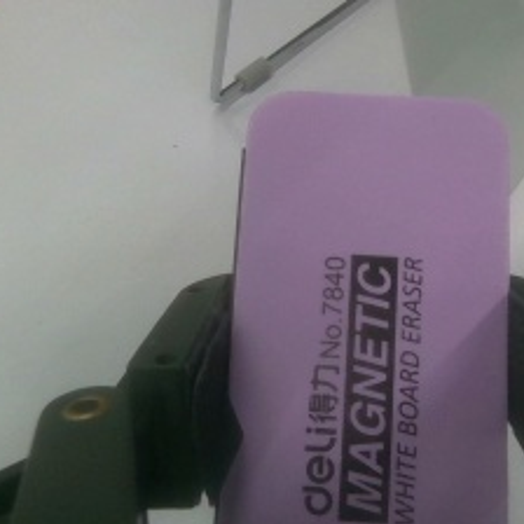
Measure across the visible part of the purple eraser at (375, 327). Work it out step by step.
Real span ≈ 4.5 cm
Opposite edges: (232, 327), (506, 327)
Apparent span = 506 - 232 = 274 px
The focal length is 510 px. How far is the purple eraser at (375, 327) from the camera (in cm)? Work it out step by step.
Depth = focal length * real span / apparent span = 510 * 4.5 / 274 = 8.4 cm
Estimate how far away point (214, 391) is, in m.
0.074
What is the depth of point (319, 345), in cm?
8.0
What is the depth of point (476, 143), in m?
0.087
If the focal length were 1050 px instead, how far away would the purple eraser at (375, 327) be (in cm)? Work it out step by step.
Depth = focal length * real span / apparent span = 1050 * 4.5 / 274 = 17.2 cm
